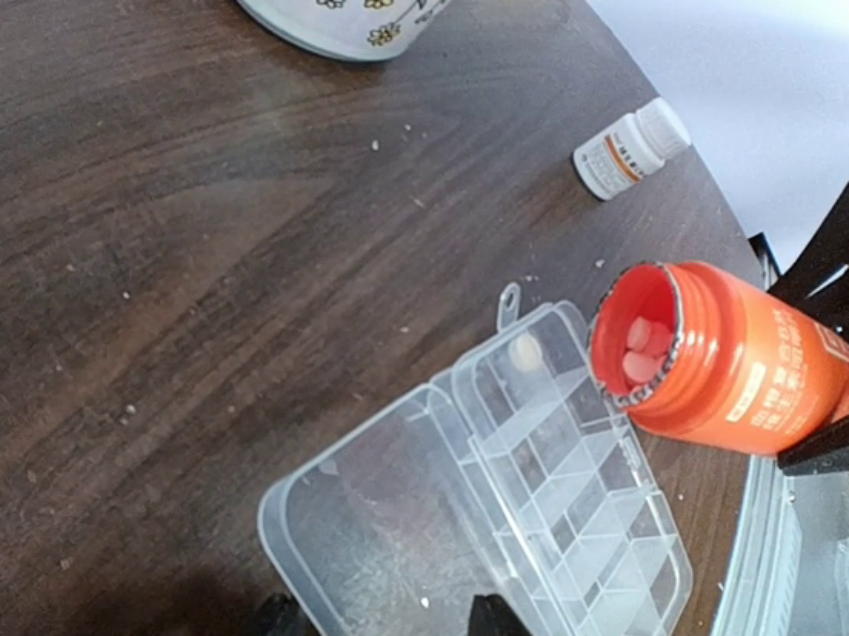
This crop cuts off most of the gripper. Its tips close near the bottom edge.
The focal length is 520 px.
Query: vertical offset, wrist-cam image, gripper line to the small white bottle at (642, 140)
(Unit: m)
Result: up: 0.092
Query: For alignment with the pill at (639, 332), what lateral step should the arm take? (Unit: m)
Result: right: 0.069
Query: The small white bottle at (642, 140): how far in front of the fingers, along the direction the hand points? (Unit: m)
Result: 0.178
Query: For the next grasp on the small white bottle at (642, 140), shift left or shift right?
Result: right
Query: Could you tell me the side and height adjustment to line the gripper up with the orange bottle at (752, 374)? (Unit: m)
Result: right: 0.098, up: 0.035
Query: In gripper-forward terms, how far away is the pill at (639, 332) from the tips? (Unit: m)
Result: 0.058
Query: As the gripper's camera sees it, which way, up or down, to aim at the pill at (639, 332)?
Result: up
Query: Tell me the distance from the camera to the orange bottle at (752, 374). (Unit: m)
Result: 0.114
